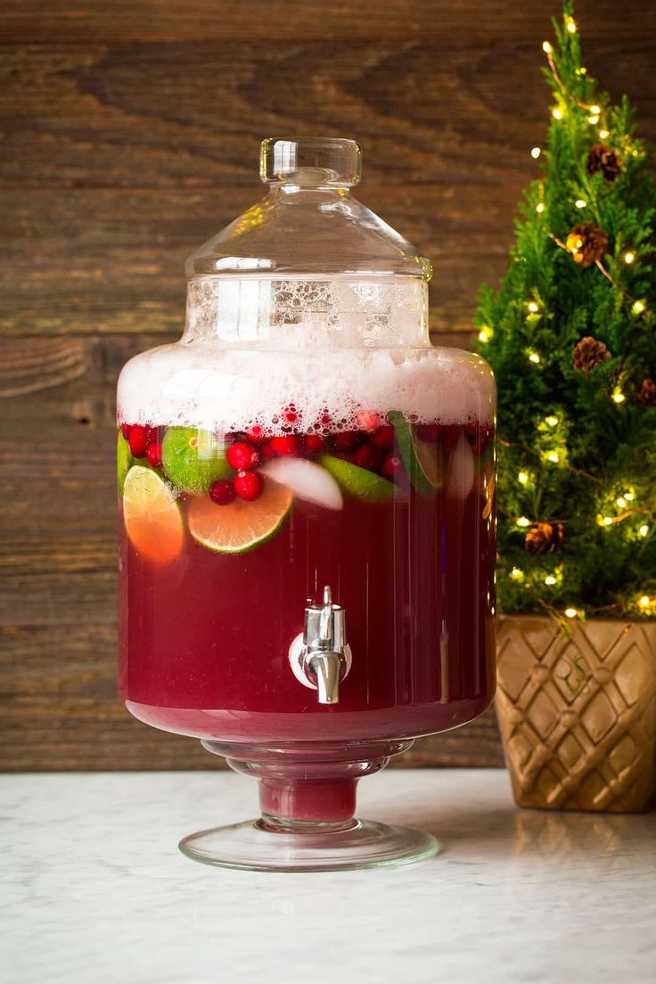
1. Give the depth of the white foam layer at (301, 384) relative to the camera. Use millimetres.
1078
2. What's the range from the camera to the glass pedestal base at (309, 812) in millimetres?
1152
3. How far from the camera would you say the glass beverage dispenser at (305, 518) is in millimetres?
1080
